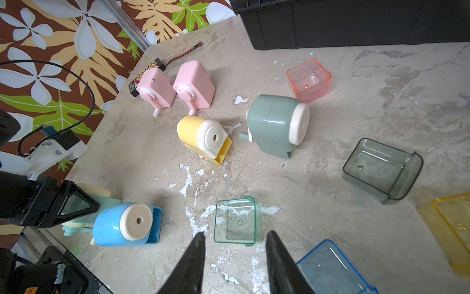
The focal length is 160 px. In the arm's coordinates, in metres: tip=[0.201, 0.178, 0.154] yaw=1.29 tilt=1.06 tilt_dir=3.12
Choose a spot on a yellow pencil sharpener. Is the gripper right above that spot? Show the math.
Yellow pencil sharpener: at (203, 135)
Where the gripper would land: (282, 247)
Gap right in the picture ≈ -0.078 m
Gap up in the picture ≈ 0.129 m
Picture right, in the arm's axes = (cos(yaw), sin(yaw)) = (cos(1.29), sin(1.29)) = (0.277, 0.961)
Picture up, in the arm's axes = (-sin(yaw), cos(yaw)) = (-0.961, 0.277)
Move = gap right × picture right + gap up × picture up = -0.078 × (0.277, 0.961) + 0.129 × (-0.961, 0.277) = (-0.146, -0.039) m
Target = tip + move = (0.201, 0.178) + (-0.146, -0.039) = (0.055, 0.139) m
Distance to move = √((-0.146)² + (-0.039)²) = 0.151 m
Lined up (within 0.02 m)? 0.151 ≥ 0.02, so no
